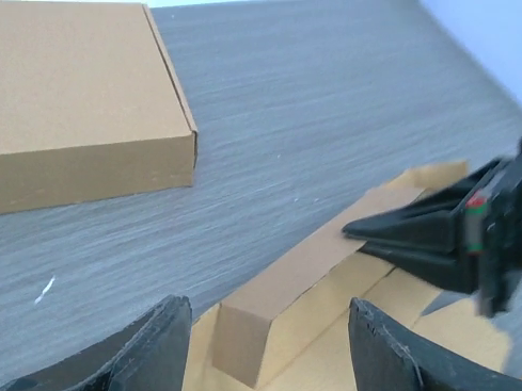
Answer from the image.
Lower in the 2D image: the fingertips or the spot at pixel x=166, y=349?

the spot at pixel x=166, y=349

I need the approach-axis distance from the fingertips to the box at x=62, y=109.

around 21.5 cm

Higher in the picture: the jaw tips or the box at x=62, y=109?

the box at x=62, y=109

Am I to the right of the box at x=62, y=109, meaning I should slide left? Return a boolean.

true

